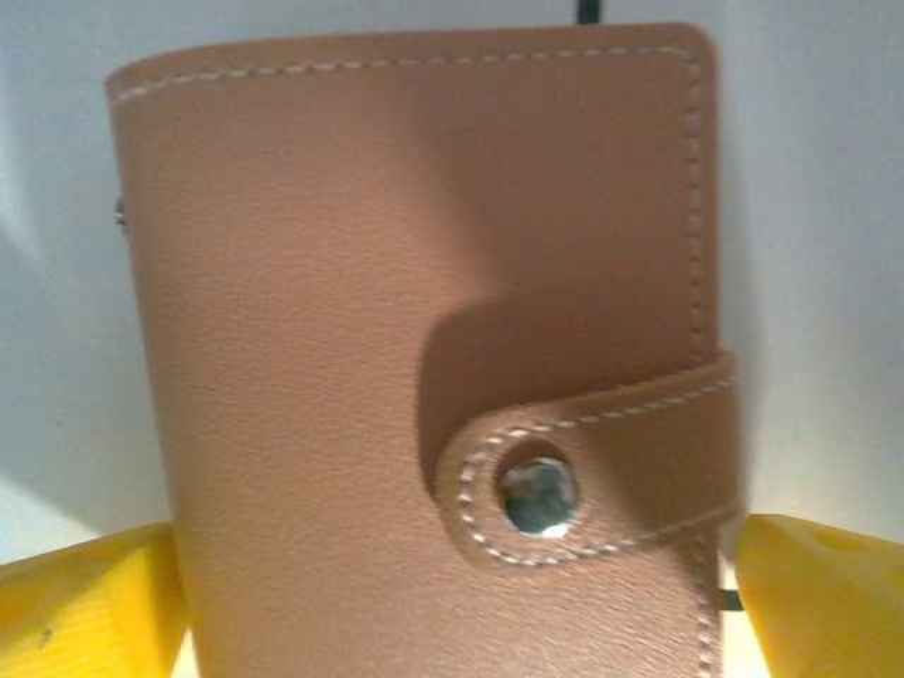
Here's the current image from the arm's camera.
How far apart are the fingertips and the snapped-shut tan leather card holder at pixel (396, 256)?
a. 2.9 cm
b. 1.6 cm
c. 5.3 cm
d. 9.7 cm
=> c
